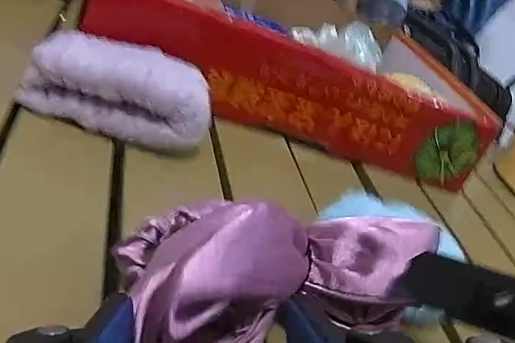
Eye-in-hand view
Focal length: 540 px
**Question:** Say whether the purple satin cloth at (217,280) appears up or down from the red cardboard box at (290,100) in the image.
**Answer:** down

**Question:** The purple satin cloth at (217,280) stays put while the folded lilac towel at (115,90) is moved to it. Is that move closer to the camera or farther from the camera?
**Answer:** closer

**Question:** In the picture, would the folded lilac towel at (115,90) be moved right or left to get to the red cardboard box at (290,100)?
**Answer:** right

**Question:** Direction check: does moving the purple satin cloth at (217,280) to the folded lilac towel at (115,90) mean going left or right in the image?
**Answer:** left

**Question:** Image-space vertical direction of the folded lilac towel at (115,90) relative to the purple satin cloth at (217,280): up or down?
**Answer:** up

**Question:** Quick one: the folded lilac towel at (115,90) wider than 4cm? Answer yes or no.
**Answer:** yes

